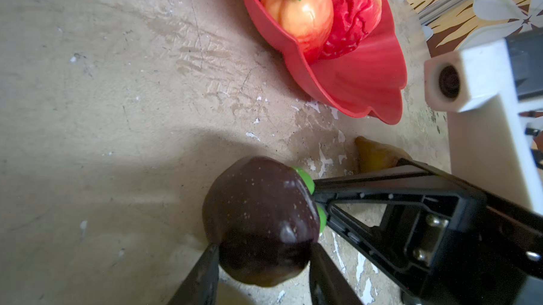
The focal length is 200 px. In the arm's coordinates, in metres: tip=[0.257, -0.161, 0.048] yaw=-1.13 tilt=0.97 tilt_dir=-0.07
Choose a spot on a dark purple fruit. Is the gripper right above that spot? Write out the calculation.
Dark purple fruit: pixel (260, 212)
Going straight down, the gripper lands at: (262, 258)
Gap right in the image ≈ -0.008 m
Gap up in the image ≈ 0.019 m
Image right, in the arm's axes = (cos(yaw), sin(yaw)) = (cos(-1.13), sin(-1.13)) = (0.427, -0.904)
Image up, in the arm's axes = (-sin(yaw), cos(yaw)) = (0.904, 0.427)
Move = gap right · image right + gap up · image up = -0.008 · (0.427, -0.904) + 0.019 · (0.904, 0.427) = (0.014, 0.015) m
Target = tip + move = (0.257, -0.161) + (0.014, 0.015) = (0.271, -0.146) m
Length of the move = √(0.014² + 0.015²) = 0.021 m
Lined up (within 0.02 m)? 0.021 ≥ 0.02, so no
